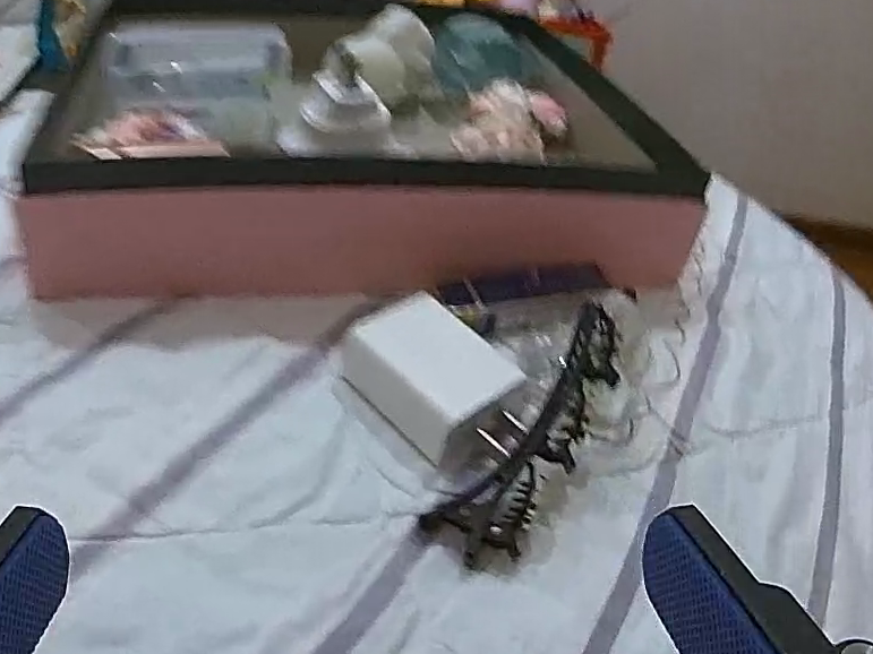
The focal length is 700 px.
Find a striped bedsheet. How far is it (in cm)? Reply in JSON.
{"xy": [163, 620], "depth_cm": 15.9}
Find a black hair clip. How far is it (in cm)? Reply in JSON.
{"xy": [525, 473], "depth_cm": 19.9}
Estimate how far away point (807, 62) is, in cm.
150.0
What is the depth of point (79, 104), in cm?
30.4
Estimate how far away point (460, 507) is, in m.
0.190
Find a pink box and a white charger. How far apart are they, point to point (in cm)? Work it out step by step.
Pink box: at (356, 235), depth ≈ 25.7 cm
White charger: at (435, 377), depth ≈ 21.5 cm
Difference in the image plane ≈ 5.4 cm
Depth difference = 25.7 - 21.5 = 4.2 cm
Total distance = sqrt(difference in the image plane^2 + depth difference^2) = sqrt(5.4^2 + 4.2^2) = 6.8 cm
